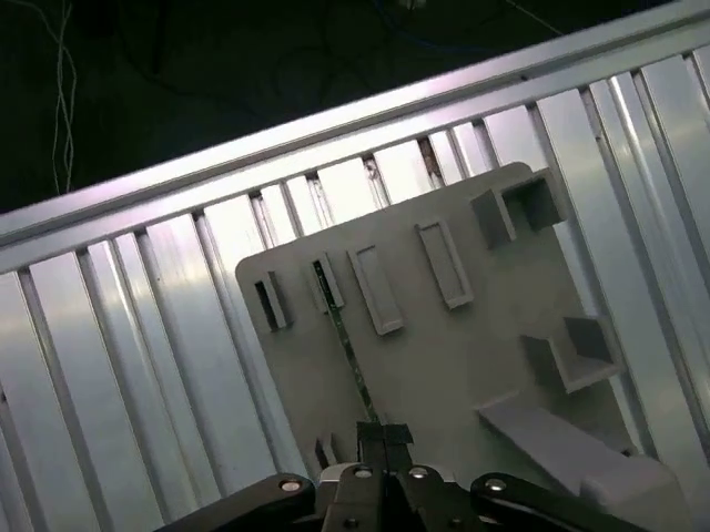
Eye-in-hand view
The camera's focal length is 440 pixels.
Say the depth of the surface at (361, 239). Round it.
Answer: 29 cm
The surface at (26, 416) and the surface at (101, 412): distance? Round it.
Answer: 5 cm
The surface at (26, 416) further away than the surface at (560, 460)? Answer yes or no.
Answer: yes
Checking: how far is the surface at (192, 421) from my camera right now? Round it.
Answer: 29 cm
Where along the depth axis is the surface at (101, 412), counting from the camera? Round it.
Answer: 28 cm
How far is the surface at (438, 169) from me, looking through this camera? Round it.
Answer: 30 cm
